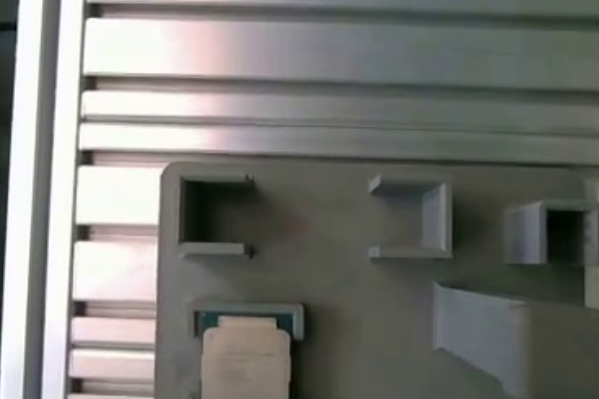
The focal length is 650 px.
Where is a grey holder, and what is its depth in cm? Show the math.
Position in the image: (547, 350)
Opposite edges: (513, 397), (527, 300)
Size in pixels = √((527 - 513)² + (397 - 300)²) = 98 px
Real size ≈ 2.9 cm
Distance = focal length × real size / size in pixels = 650 × 2.9 / 98 = 19.2 cm
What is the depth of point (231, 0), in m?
0.345
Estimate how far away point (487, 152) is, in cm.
33.8
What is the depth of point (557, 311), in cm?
19.1
